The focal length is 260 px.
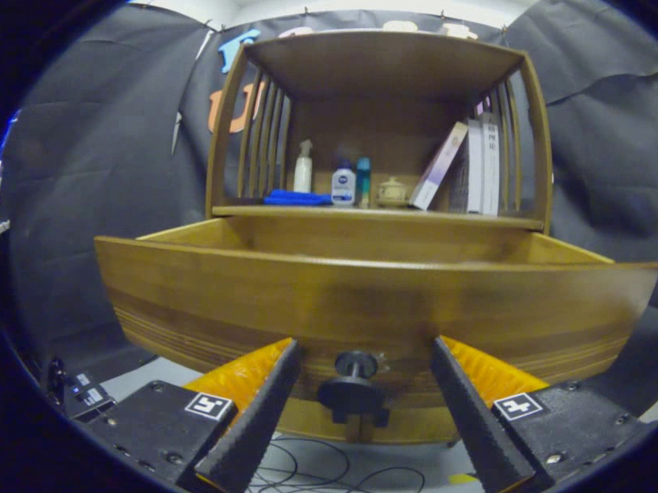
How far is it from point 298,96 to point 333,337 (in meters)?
0.725

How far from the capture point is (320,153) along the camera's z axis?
679mm

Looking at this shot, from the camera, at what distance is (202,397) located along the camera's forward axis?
0.073m

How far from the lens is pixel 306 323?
0.504ft

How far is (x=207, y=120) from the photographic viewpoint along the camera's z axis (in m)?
0.993

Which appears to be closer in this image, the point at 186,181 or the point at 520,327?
the point at 520,327

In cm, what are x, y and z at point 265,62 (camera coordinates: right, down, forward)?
(-16.3, -45.2, 40.5)

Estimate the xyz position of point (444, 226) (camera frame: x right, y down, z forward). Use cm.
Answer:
(16.4, -3.4, 34.3)

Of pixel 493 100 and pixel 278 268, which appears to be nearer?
pixel 278 268

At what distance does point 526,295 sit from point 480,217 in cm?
24.6

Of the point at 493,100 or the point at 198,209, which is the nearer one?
the point at 493,100

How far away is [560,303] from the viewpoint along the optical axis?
0.381 ft

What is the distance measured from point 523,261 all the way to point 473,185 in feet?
0.795

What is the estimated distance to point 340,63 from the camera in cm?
42.1

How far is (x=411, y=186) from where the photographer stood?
2.127ft

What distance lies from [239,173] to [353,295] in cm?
43.2

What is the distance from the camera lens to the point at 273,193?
575mm
